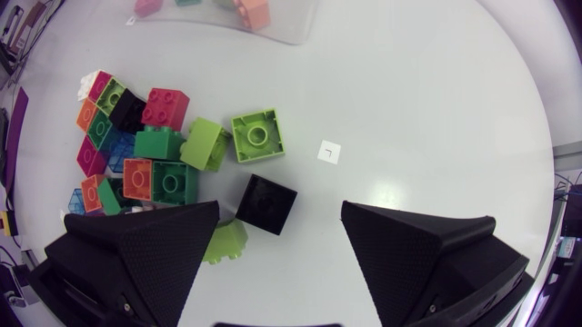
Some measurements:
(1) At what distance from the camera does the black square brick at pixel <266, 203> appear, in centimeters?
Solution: Depth: 13.2 centimeters.
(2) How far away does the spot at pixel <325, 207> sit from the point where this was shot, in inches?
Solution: It's roughly 6.0 inches from the lens.
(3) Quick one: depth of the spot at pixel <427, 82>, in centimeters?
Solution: It's roughly 16.4 centimeters from the lens.
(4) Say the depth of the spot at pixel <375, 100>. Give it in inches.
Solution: Roughly 6.3 inches.
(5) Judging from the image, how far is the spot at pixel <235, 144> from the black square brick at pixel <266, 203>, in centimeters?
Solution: Around 4.3 centimeters.
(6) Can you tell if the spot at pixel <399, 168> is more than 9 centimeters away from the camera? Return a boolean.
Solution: true
